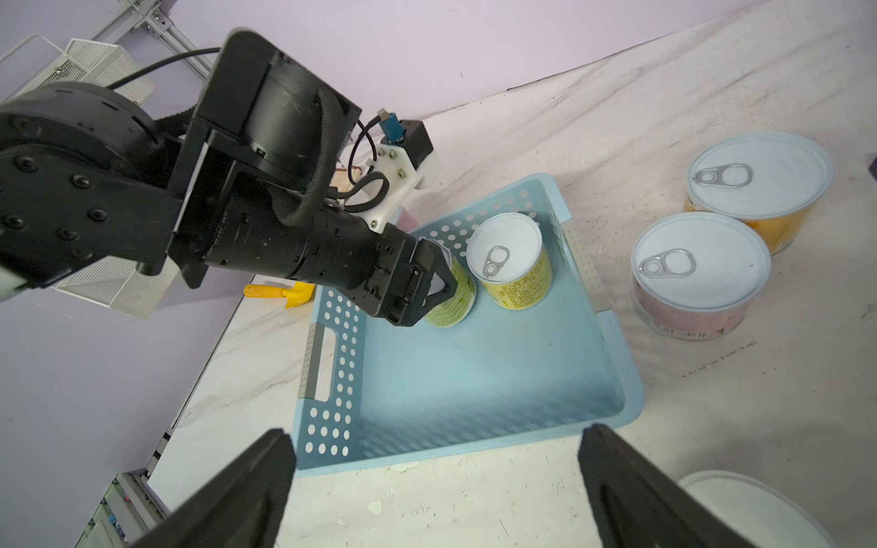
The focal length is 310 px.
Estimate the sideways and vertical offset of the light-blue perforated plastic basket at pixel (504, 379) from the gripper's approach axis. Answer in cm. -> 7 cm right, then 14 cm down.
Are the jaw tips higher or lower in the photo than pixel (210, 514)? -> Higher.
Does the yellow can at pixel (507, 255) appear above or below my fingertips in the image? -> Above.
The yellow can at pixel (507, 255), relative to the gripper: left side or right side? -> Right.
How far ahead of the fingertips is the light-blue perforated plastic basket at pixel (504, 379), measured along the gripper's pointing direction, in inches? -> 6 in.
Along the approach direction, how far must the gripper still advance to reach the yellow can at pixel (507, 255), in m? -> 0.21 m.
